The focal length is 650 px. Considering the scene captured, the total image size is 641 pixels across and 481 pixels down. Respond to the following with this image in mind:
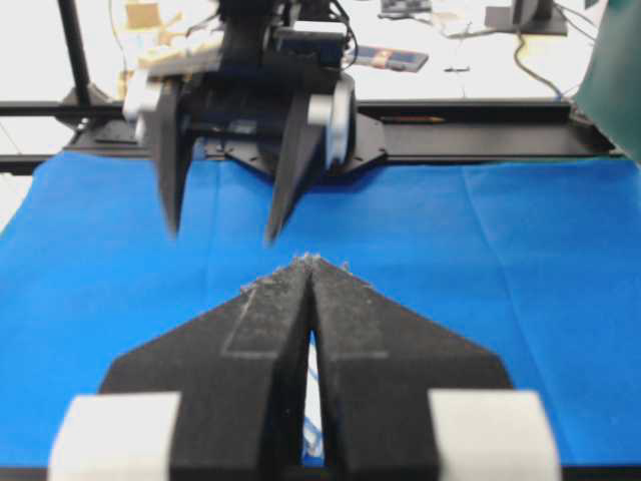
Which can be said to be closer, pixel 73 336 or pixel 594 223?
pixel 73 336

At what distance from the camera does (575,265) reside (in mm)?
624

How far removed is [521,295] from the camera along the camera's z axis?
590mm

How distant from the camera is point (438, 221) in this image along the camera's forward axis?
69.4cm

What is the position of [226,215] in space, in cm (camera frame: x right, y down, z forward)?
(-9.8, -3.8, 71.7)

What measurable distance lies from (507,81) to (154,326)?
752 millimetres

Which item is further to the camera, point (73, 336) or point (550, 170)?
point (550, 170)

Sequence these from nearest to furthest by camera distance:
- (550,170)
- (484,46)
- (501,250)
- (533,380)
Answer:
(533,380), (501,250), (550,170), (484,46)

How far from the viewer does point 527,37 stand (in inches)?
48.61

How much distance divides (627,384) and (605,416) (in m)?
0.041

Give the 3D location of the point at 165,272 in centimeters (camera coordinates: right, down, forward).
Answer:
(-14.7, 2.1, 63.7)

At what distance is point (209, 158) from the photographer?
0.828 meters

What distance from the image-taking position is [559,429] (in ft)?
1.532

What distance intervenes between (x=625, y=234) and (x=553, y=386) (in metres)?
0.241

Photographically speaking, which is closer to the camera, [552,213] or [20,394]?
[20,394]

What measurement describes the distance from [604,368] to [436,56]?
0.797 meters

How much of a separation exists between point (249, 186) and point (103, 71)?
510 mm

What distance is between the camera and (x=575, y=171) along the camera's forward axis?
2.530 feet

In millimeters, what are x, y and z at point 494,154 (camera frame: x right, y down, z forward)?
(225, -121, 821)

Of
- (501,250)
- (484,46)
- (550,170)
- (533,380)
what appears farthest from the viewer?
(484,46)

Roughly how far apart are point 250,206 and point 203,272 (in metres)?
0.125

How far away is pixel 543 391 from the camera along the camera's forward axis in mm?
497

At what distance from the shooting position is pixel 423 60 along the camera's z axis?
1.164 metres
